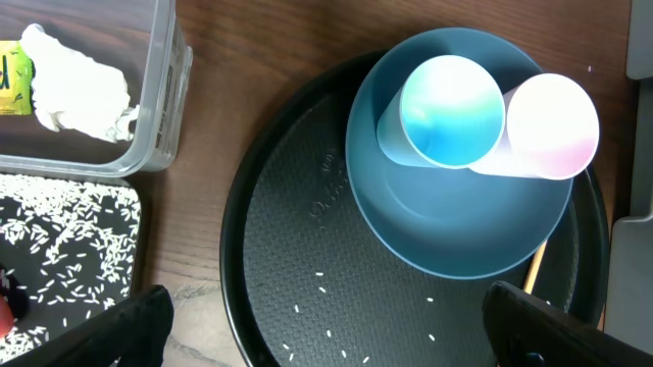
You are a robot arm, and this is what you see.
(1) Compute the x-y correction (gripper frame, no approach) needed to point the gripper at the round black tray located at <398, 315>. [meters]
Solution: It's 0.06 m right and 0.16 m down in the gripper's frame.
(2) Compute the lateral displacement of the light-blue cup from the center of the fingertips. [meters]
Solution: Looks like 0.09 m right.
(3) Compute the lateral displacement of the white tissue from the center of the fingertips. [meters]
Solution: Looks like 0.18 m left.
